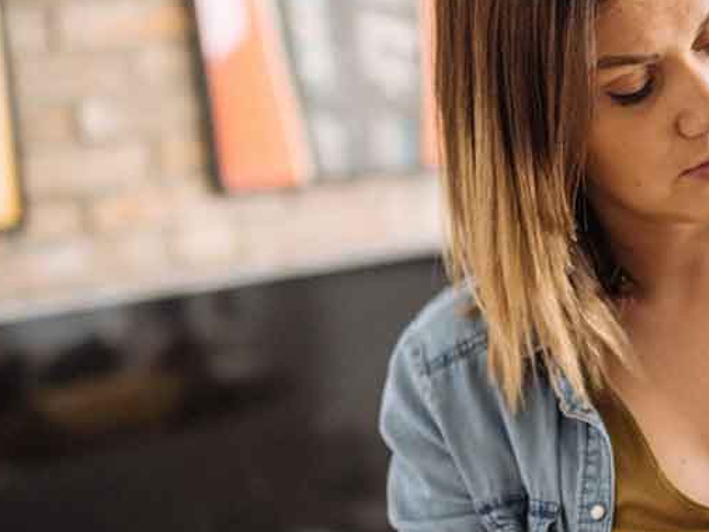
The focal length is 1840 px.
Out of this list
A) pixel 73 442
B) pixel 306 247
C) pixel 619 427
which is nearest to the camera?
pixel 619 427

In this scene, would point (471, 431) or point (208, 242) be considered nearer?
point (471, 431)

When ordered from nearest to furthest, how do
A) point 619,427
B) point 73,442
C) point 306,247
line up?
point 619,427 → point 73,442 → point 306,247

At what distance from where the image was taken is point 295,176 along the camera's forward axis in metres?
3.26

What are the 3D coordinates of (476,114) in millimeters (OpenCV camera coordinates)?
(73, -91, 1108)

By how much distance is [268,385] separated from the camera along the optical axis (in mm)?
2948

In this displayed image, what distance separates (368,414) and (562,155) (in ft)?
6.57

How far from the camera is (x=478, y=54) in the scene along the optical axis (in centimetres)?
110

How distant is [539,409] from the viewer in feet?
3.72

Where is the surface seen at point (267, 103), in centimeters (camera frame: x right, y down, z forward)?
(-15, -28, 323)

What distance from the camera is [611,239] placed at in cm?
120

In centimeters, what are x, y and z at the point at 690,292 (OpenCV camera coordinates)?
(22, 2, 118)

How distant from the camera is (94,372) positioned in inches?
111

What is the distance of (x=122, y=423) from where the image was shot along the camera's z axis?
9.26ft

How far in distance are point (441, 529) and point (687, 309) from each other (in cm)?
21

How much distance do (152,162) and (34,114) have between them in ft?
0.71

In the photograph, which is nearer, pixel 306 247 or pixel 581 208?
pixel 581 208

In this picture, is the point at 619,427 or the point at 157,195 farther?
the point at 157,195

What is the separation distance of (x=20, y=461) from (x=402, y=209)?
969 millimetres

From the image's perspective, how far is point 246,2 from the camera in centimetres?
322

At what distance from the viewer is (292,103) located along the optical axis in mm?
3256

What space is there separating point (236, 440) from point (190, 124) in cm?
59

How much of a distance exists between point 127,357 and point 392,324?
47cm
